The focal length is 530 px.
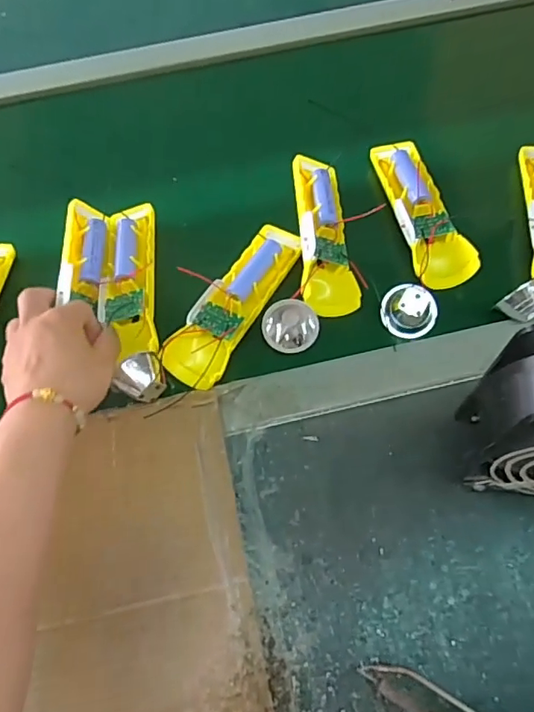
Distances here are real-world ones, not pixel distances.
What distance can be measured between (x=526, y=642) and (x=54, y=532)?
0.314 metres

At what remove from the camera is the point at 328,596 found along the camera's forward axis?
0.350 metres

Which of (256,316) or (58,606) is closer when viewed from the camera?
(58,606)

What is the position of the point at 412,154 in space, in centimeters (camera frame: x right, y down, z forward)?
(13.1, -18.1, 47.7)

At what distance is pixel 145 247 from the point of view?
0.451 meters

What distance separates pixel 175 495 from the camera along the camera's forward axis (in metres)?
0.376

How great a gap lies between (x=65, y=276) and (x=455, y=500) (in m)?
0.338

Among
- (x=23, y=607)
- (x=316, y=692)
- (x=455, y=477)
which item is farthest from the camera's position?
(x=455, y=477)

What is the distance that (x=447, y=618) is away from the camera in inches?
13.41

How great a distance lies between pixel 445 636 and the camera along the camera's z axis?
0.336 meters

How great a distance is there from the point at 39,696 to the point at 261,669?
0.136 m

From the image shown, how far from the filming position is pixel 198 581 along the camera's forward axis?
1.146 feet

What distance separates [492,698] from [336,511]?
0.140 metres

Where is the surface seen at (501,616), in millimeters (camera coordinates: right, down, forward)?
(150, 166, 340)

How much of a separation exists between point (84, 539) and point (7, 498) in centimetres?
10.8

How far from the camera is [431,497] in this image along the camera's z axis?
1.220 feet

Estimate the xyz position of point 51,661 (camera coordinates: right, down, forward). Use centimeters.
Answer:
(-13.5, 19.0, 33.3)

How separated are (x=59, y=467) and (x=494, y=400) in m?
0.257

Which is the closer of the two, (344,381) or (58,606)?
(58,606)

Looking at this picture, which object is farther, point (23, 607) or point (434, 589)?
point (434, 589)

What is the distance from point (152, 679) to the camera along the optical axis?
0.328 m

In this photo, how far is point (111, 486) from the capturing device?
38.0 centimetres

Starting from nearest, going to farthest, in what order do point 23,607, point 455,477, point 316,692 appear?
point 23,607 < point 316,692 < point 455,477
